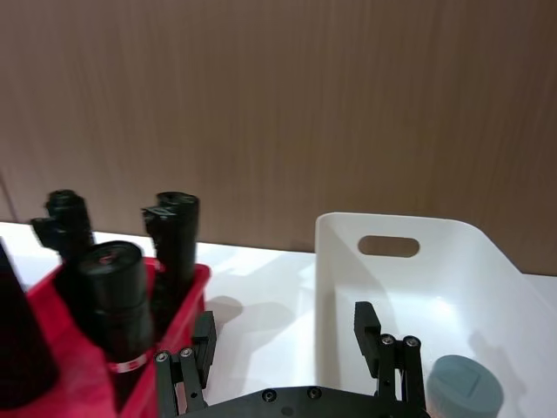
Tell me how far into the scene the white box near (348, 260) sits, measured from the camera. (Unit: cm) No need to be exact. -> That's 45 centimeters.
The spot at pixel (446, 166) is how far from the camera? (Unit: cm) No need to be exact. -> About 47 centimeters.
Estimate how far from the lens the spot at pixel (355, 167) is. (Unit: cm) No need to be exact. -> The spot at pixel (355, 167) sits about 49 centimeters away.
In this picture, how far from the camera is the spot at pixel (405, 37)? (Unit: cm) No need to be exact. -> The spot at pixel (405, 37) sits about 41 centimeters away.
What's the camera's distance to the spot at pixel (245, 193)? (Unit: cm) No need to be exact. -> 54 centimeters or so.
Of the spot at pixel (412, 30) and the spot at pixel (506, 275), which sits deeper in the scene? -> The spot at pixel (412, 30), I'd say.
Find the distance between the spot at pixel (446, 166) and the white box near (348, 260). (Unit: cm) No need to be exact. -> I'd say 19 centimeters.
